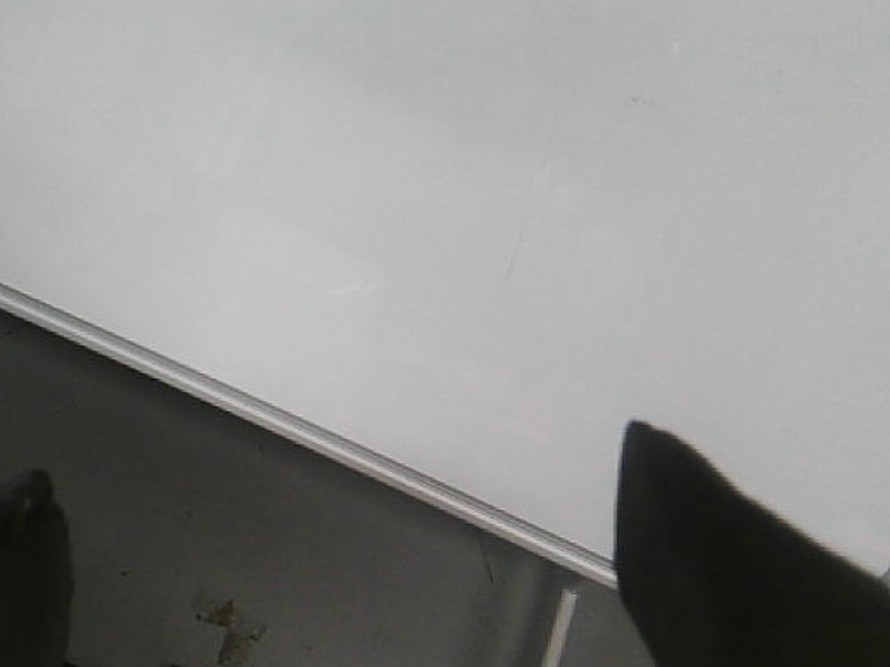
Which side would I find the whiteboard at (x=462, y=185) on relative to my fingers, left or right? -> Right
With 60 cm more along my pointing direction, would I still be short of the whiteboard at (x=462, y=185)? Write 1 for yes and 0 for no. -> 0
